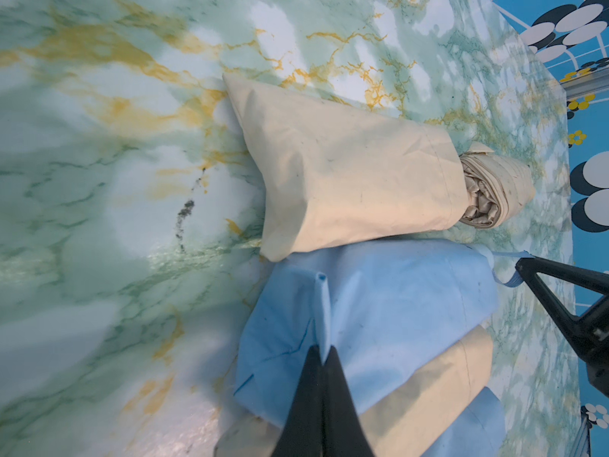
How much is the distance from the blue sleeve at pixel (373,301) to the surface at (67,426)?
11.9 centimetres
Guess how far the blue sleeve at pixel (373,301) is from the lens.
11.4 centimetres
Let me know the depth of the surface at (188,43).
11.2 centimetres
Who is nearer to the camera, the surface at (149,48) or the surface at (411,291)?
the surface at (149,48)
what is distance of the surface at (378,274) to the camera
12.0 centimetres
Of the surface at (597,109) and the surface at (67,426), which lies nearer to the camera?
the surface at (67,426)
